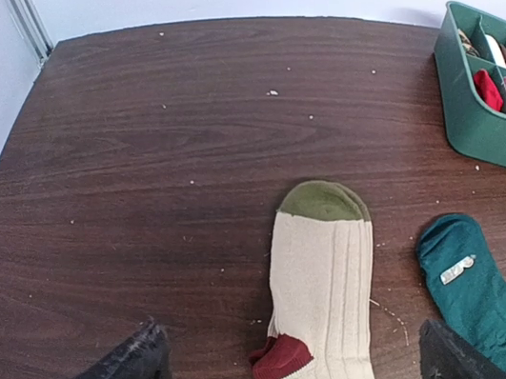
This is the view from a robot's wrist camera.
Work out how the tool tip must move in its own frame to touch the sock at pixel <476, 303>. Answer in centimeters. Right 16.1 centimeters / down 11.4 centimeters / forward 10.7 centimeters.
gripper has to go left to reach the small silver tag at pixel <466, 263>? No.
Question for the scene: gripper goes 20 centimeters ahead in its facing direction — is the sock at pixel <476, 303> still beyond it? No.
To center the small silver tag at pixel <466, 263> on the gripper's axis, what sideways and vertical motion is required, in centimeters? Right 15.7 centimeters / down 9.3 centimeters.
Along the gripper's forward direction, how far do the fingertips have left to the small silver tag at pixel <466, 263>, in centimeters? 13.9 centimeters.
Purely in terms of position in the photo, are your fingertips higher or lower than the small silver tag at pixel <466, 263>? Lower.
